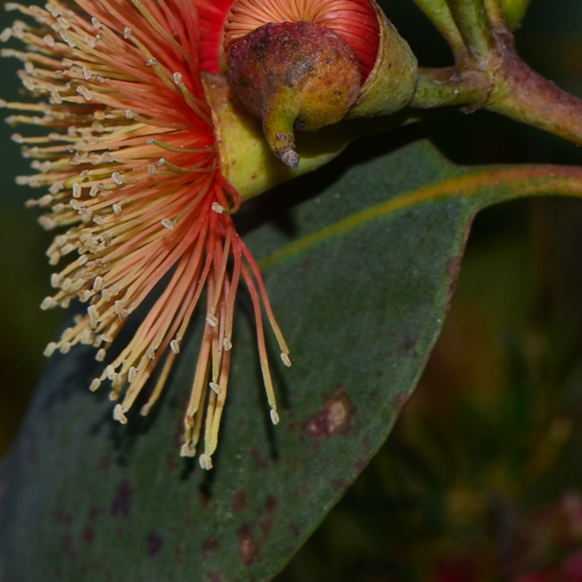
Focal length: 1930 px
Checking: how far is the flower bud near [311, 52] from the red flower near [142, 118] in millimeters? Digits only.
25
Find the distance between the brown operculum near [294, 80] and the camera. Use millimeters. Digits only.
129
